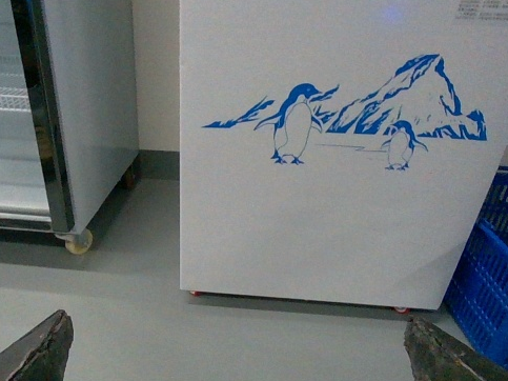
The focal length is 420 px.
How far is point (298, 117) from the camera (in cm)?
65.3
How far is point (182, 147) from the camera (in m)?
0.696
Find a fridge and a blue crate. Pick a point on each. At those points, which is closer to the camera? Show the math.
Fridge: at (351, 108), depth ~ 63.6 cm
Blue crate: at (491, 295), depth ~ 74.1 cm
Compare the depths: 63.6 < 74.1
Answer: fridge
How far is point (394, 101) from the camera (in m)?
0.623
